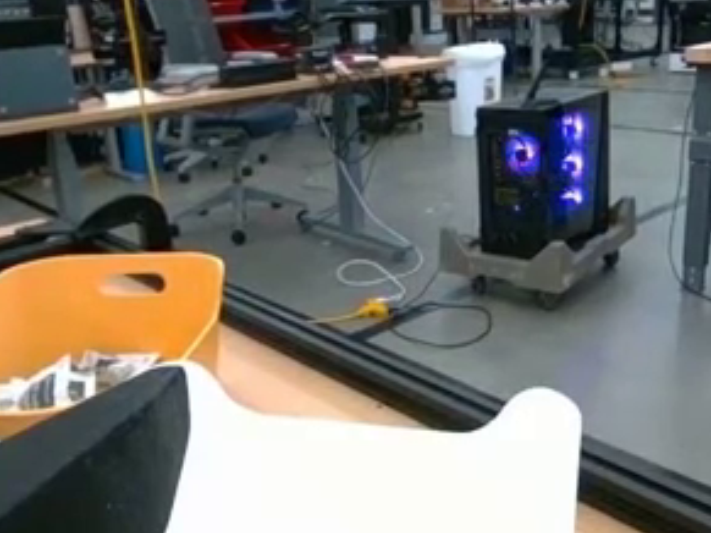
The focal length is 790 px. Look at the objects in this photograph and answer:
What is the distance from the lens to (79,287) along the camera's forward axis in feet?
1.699

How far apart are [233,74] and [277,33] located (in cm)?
66.6

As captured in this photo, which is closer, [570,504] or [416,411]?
[570,504]

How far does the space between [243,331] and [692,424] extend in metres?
1.671

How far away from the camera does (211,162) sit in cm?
471.0

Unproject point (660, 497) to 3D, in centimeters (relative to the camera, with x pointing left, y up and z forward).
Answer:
(-15.2, -11.5, 38.8)

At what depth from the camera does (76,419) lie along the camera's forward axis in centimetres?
8.6

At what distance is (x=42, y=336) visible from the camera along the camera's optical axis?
52.3cm

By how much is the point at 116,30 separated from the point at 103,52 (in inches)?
4.68

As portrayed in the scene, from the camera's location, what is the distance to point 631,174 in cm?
392.6

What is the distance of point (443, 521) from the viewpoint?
0.284 m

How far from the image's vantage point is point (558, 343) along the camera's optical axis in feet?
8.162

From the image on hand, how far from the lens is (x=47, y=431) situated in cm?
8.3

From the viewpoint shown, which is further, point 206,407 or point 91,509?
point 206,407

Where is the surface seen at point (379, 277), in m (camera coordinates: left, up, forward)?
(-0.098, -0.043, 3.148)

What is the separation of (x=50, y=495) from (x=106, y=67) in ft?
11.849

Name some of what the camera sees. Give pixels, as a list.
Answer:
- white tray (357, 524)

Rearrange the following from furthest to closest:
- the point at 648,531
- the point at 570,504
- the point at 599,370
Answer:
the point at 599,370
the point at 648,531
the point at 570,504
